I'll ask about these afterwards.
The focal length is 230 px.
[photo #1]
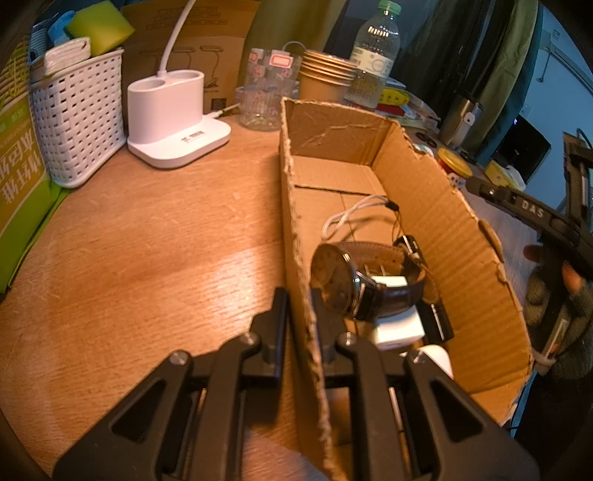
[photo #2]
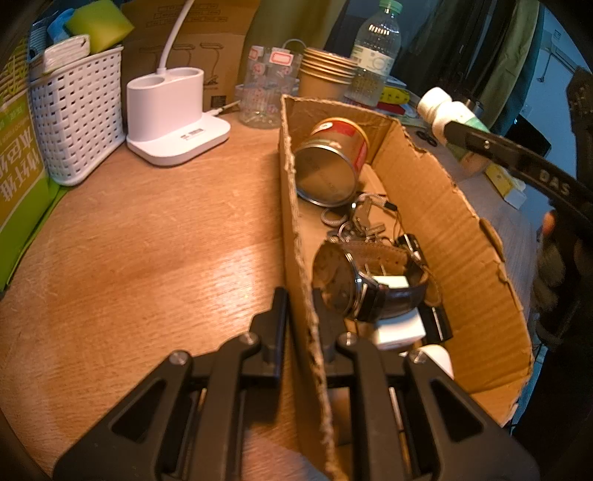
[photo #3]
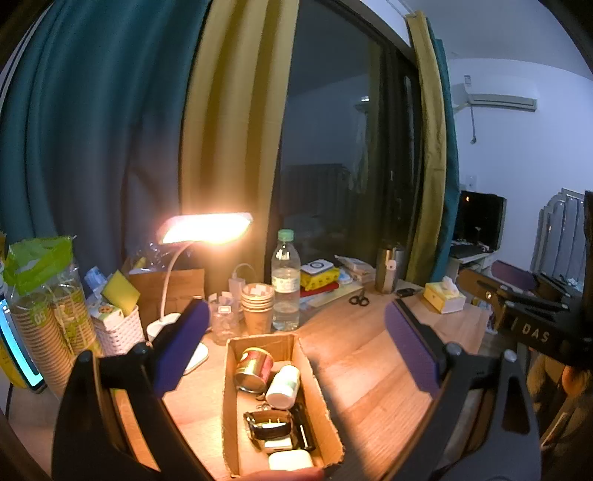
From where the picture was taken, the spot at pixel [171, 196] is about 44 cm away.
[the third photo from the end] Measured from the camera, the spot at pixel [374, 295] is 10 cm away.
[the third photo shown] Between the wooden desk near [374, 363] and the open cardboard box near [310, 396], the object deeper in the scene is the wooden desk.
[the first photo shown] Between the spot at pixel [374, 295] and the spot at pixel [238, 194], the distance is 13 cm.
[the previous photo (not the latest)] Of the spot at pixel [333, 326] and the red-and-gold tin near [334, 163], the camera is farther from the red-and-gold tin near [334, 163].
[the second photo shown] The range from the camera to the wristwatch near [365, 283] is 10 cm.
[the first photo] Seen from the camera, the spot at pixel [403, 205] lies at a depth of 19 cm.
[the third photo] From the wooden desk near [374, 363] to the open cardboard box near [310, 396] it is 18 cm.
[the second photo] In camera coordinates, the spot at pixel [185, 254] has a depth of 13 cm.
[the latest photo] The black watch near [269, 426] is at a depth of 22 cm.
